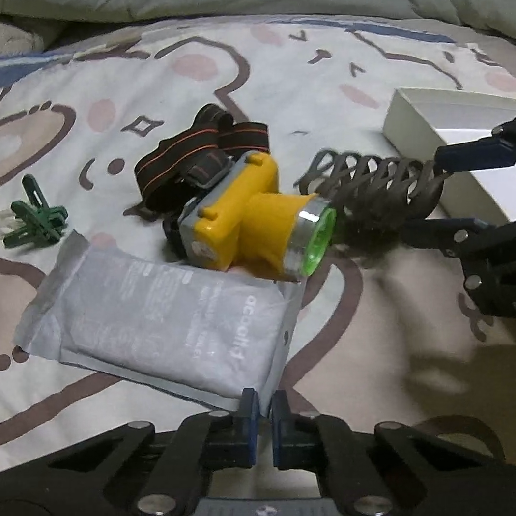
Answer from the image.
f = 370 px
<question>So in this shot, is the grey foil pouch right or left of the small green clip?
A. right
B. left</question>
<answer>A. right</answer>
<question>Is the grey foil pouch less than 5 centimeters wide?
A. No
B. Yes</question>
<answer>A. No</answer>
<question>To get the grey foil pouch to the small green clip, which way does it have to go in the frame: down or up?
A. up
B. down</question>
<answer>A. up</answer>
